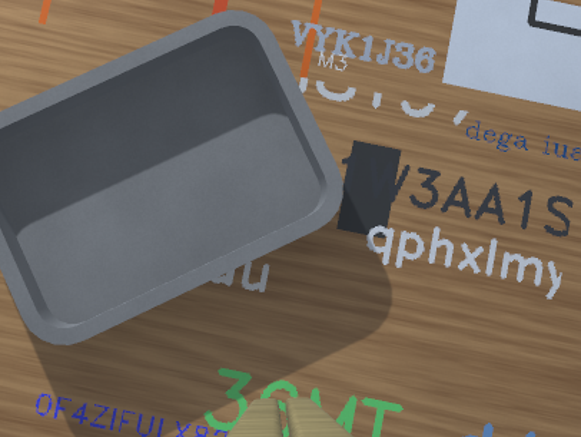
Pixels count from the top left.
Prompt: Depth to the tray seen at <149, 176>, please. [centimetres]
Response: 28.5 centimetres.

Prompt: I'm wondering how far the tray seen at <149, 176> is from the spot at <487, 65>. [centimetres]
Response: 13.0 centimetres.

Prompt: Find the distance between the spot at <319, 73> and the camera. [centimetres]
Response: 29.5 centimetres.

